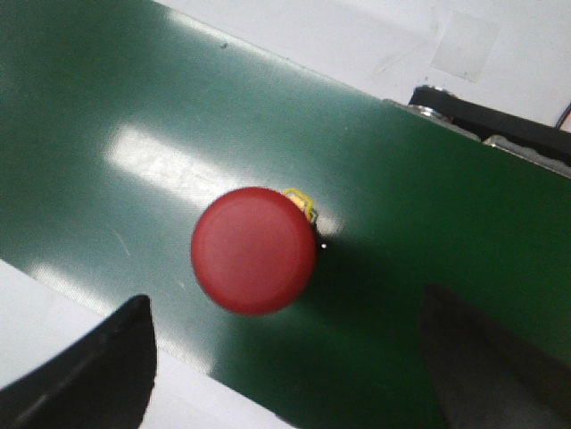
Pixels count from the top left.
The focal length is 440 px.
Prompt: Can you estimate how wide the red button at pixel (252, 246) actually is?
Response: 3.5 centimetres.

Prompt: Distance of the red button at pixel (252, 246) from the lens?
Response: 12.0 centimetres.

